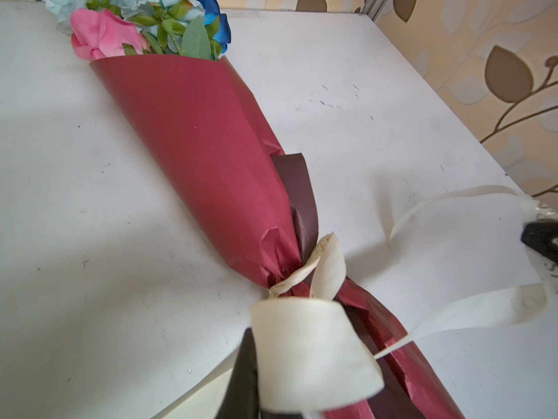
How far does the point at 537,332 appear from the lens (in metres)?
0.33

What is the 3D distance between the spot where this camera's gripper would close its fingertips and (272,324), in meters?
0.03

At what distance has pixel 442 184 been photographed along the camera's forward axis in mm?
392

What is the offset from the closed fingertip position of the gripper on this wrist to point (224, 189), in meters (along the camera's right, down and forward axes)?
(-0.033, -0.065, 0.077)

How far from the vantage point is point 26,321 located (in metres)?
0.15

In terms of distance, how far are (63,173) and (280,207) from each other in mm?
194

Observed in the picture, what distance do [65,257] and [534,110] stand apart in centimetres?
75.3

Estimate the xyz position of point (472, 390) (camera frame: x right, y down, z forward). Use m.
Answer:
(0.195, 0.173, 0.255)

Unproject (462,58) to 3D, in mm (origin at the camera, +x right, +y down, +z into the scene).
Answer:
(391, -304, 535)

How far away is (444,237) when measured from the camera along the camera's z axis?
0.34 m

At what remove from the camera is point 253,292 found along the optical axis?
8.34 inches

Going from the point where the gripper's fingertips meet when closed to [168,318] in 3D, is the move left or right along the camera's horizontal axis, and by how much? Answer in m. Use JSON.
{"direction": "left", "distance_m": 0.080}

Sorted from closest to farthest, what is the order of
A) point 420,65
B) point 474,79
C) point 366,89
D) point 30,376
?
point 30,376 → point 366,89 → point 474,79 → point 420,65

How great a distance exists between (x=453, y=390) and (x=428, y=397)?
0.333 feet

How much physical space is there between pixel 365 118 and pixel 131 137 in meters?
0.34

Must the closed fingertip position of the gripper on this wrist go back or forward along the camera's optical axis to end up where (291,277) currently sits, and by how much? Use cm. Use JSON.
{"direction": "forward", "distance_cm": 9.3}

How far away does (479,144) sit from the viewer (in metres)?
0.50

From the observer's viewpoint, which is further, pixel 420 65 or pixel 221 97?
pixel 420 65

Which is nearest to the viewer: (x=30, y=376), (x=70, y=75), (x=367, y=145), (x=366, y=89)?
(x=30, y=376)

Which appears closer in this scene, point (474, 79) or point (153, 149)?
point (153, 149)

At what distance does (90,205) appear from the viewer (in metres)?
0.19

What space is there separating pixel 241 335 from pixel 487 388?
0.27 meters

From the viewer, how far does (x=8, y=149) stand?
18.3 cm

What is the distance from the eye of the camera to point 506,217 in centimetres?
42.0

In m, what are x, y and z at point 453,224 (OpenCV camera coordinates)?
(0.251, 0.020, 0.360)

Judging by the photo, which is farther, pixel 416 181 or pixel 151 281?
pixel 416 181

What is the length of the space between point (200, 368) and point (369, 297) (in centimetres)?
14.5
